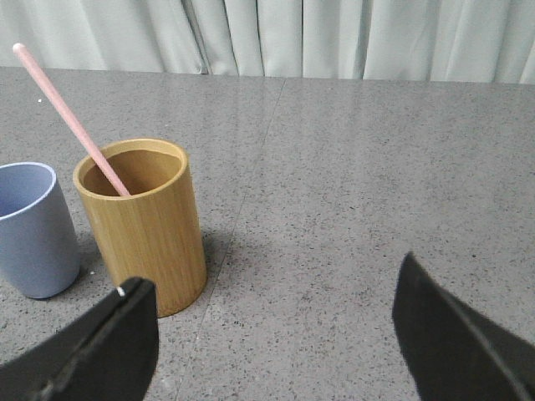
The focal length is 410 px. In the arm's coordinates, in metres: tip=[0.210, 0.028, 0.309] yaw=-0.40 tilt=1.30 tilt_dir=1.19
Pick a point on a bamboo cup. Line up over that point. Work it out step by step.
Bamboo cup: at (147, 222)
Going straight down, the gripper lands: below the image
Error right in the image ≈ -0.094 m
Error up in the image ≈ 0.149 m
Image right, in the arm's axes = (cos(yaw), sin(yaw)) = (cos(-0.40), sin(-0.40)) = (0.921, -0.389)
Image up, in the arm's axes = (-sin(yaw), cos(yaw)) = (0.389, 0.921)
Move = error right * image right + error up * image up = -0.094 * (0.921, -0.389) + 0.149 * (0.389, 0.921) = (-0.029, 0.174) m
Target = tip + move = (0.210, 0.028) + (-0.029, 0.174) = (0.181, 0.202) m
Distance to move = sqrt((-0.029)^2 + 0.174^2) = 0.176 m
Lined up before moving (within 0.02 m)? 0.176 >= 0.02, so no
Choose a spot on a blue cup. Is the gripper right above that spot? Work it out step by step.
Blue cup: at (30, 230)
Going straight down, the gripper lands: below the image
Error right in the image ≈ -0.192 m
Error up in the image ≈ 0.163 m
Image right, in the arm's axes = (cos(yaw), sin(yaw)) = (cos(-0.40), sin(-0.40)) = (0.921, -0.389)
Image up, in the arm's axes = (-sin(yaw), cos(yaw)) = (0.389, 0.921)
Move = error right * image right + error up * image up = -0.192 * (0.921, -0.389) + 0.163 * (0.389, 0.921) = (-0.113, 0.225) m
Target = tip + move = (0.210, 0.028) + (-0.113, 0.225) = (0.097, 0.253) m
Distance to move = sqrt((-0.113)^2 + 0.225^2) = 0.252 m
Lined up (within 0.02 m)? 0.252 >= 0.02, so no
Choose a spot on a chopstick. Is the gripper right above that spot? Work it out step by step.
Chopstick: at (71, 119)
Going straight down, the gripper lands: below the image
Error right in the image ≈ -0.147 m
Error up in the image ≈ 0.198 m
Image right, in the arm's axes = (cos(yaw), sin(yaw)) = (cos(-0.40), sin(-0.40)) = (0.921, -0.389)
Image up, in the arm's axes = (-sin(yaw), cos(yaw)) = (0.389, 0.921)
Move = error right * image right + error up * image up = -0.147 * (0.921, -0.389) + 0.198 * (0.389, 0.921) = (-0.058, 0.240) m
Target = tip + move = (0.210, 0.028) + (-0.058, 0.240) = (0.152, 0.268) m
Distance to move = sqrt((-0.058)^2 + 0.240^2) = 0.247 m
Lined up (within 0.02 m)? 0.247 >= 0.02, so no
